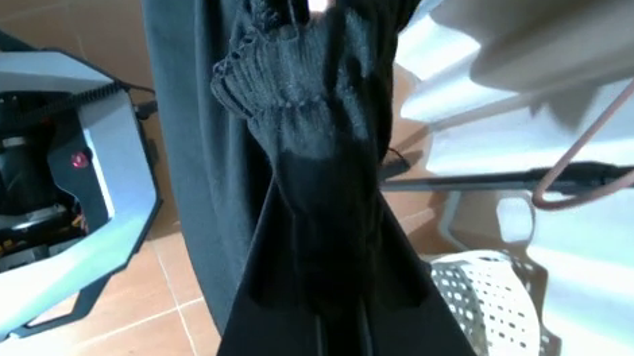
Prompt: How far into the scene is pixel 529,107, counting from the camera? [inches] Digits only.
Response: 34.4

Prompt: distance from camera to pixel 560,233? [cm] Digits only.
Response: 87.7

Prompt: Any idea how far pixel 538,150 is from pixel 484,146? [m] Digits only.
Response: 0.181

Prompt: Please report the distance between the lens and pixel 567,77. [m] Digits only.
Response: 0.758

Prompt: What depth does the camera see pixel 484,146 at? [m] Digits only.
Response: 0.999

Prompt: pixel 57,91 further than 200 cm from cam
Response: no

